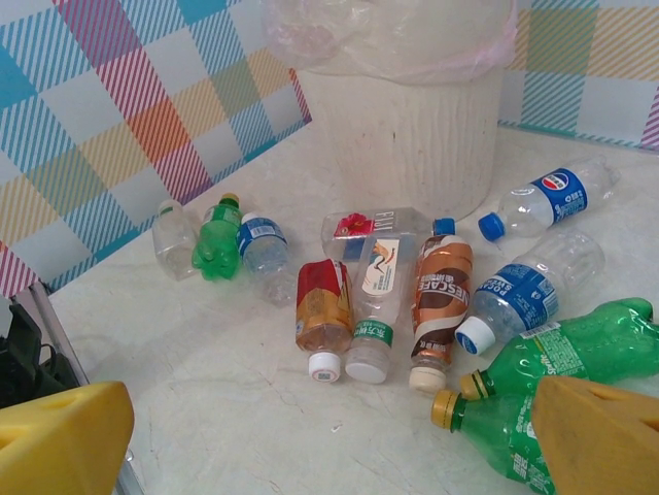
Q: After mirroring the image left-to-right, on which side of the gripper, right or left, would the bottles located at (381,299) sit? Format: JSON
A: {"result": "left"}
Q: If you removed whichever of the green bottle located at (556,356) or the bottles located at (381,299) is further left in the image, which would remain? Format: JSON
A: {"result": "the green bottle"}
